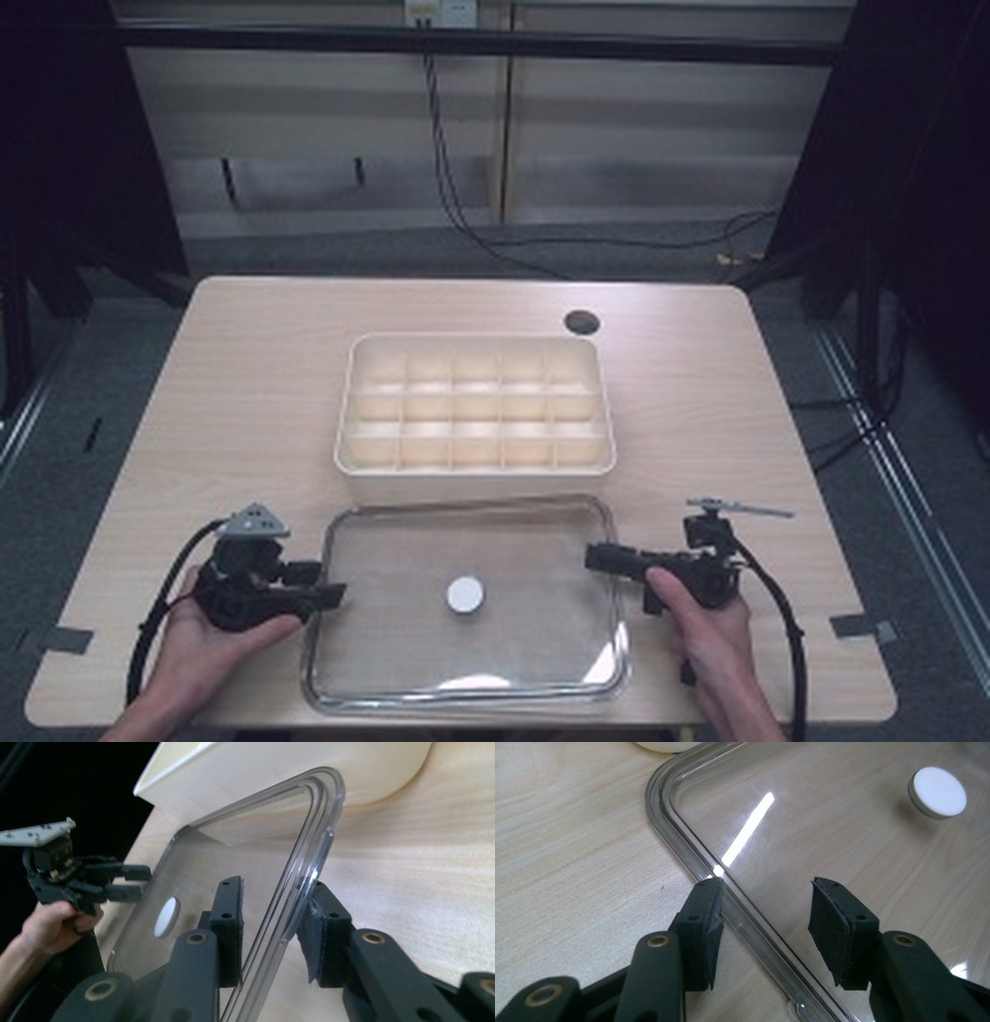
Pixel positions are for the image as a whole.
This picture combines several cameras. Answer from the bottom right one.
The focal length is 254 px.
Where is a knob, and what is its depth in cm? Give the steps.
Location: (936, 791)
Opposite edges: (912, 777), (963, 810)
Apparent span = sqrt((963 - 912)**2 + (810 - 777)**2) = 61 px
True span ~ 3.8 cm
Distance = focal length * true span / apparent span = 254 * 3.8 / 61 = 15.8 cm
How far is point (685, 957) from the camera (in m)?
0.069
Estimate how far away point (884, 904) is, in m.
0.140
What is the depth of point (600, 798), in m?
0.121
